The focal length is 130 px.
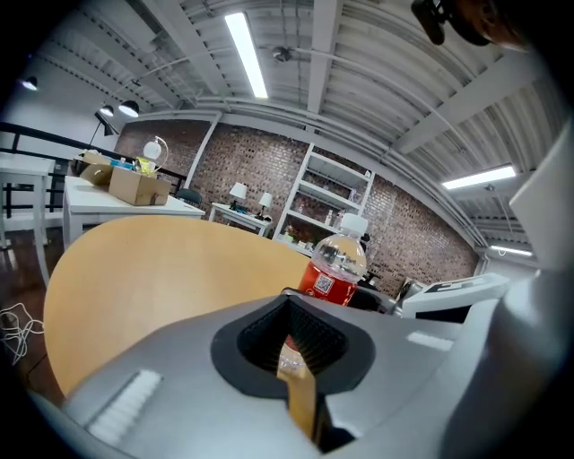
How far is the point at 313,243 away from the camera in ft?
6.423

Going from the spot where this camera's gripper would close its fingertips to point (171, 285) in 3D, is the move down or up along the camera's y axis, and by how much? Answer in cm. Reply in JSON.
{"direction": "down", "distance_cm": 6.1}

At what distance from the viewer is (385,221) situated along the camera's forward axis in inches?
88.02

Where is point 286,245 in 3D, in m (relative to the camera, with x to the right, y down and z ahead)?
(0.011, 0.231, 1.760)

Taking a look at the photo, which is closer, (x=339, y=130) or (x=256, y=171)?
(x=339, y=130)

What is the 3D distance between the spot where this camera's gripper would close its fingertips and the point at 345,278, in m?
0.055

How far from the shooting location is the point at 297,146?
7.556ft

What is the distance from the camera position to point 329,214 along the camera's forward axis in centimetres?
175.6

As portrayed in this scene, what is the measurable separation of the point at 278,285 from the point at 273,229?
200.0 cm

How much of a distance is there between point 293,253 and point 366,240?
1.659 metres

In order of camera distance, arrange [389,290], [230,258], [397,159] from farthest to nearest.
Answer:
[389,290] > [397,159] > [230,258]

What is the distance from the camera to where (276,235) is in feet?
5.760

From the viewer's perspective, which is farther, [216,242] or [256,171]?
[256,171]

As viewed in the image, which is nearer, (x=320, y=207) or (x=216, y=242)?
(x=216, y=242)

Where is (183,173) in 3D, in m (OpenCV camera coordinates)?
(-2.269, -1.208, 2.454)

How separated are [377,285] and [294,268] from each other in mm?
2685

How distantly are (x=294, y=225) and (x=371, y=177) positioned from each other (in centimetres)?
143.8

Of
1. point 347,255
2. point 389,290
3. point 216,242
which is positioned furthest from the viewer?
point 389,290

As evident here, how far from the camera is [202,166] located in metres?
2.409

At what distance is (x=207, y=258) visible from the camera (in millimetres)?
378

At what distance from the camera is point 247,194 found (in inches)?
94.86

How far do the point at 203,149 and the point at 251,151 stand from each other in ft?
3.439

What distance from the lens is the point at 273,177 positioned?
236.6 cm

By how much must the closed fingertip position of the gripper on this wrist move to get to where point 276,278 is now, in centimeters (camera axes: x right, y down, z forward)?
(-3.8, 11.8, 32.7)

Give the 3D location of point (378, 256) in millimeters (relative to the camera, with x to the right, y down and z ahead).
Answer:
(1805, 566, 2278)

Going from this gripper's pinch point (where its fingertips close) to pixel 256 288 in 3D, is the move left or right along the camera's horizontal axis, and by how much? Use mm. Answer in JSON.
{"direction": "left", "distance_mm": 87}

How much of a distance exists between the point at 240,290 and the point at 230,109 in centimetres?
336.4
